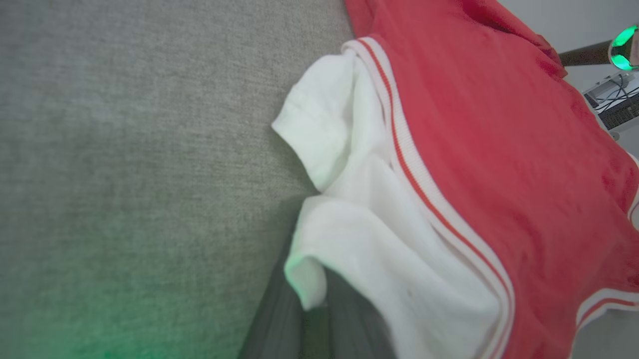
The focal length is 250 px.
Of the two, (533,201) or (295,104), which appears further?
(533,201)

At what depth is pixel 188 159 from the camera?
2.99 inches

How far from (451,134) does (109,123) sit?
5.94 inches

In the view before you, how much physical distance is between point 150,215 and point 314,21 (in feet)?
0.369

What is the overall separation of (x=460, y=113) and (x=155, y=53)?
0.518 feet

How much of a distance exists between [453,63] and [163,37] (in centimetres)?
16.6

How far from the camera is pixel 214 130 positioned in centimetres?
8.2

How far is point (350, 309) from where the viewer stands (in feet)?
0.190

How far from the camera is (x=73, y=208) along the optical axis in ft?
0.201

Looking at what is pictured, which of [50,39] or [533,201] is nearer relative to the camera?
[50,39]

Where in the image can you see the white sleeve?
[349,209]

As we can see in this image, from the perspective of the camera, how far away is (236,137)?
84 millimetres

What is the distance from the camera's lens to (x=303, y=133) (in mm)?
89

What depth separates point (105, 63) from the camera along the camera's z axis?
3.02 inches

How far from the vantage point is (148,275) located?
0.063m

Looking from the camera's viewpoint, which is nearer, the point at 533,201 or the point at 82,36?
the point at 82,36

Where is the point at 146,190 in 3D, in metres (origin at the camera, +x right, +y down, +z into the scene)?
(-0.049, 0.005, 0.069)

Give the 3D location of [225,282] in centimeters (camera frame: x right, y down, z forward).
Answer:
(-2.6, 3.2, 6.9)
